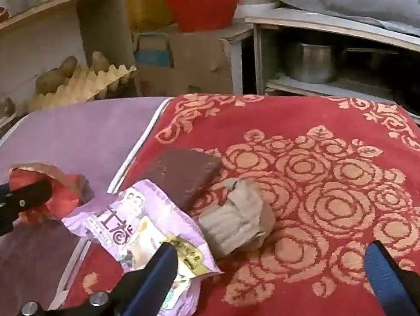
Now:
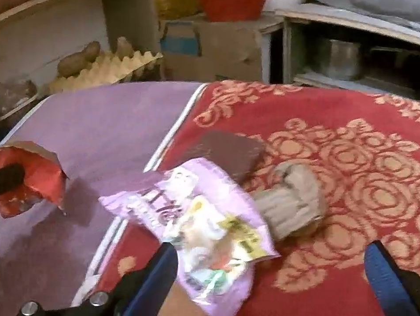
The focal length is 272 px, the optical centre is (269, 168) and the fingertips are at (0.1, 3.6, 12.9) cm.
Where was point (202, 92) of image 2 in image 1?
[166, 107]
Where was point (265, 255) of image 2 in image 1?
[208, 272]
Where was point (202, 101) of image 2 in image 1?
[165, 117]
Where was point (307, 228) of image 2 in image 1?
[251, 244]
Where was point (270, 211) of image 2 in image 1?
[215, 228]
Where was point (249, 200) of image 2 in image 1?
[189, 219]
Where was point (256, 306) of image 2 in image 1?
out of view
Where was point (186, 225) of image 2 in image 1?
[133, 245]
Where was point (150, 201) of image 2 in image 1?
[104, 222]
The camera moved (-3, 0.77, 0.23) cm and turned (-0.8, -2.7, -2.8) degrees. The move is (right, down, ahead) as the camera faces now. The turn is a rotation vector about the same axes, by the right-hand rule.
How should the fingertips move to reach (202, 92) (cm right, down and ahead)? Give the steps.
In image 1: (166, 107)
Lens distortion: too large to triangulate
Estimated depth ~ 34.2 cm
Right of the camera ~ -8.8 cm
Down from the camera ~ -10.0 cm
From the fingertips = (right, down, depth) - fingertips = (-8.8, -10.0, 34.2) - (0.1, 3.6, 12.9) = (-8.9, -13.6, 21.3) cm
Would closing now pinch that exact spot? no
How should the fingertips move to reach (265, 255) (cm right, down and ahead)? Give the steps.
In image 1: (208, 272)
Lens distortion: too large to triangulate
Estimated depth ~ 15.1 cm
Right of the camera ~ -0.2 cm
Down from the camera ~ 5.0 cm
From the fingertips = (right, down, depth) - fingertips = (-0.2, 5.0, 15.1) - (0.1, 3.6, 12.9) = (-0.3, 1.4, 2.2) cm
Would closing now pinch that exact spot? no
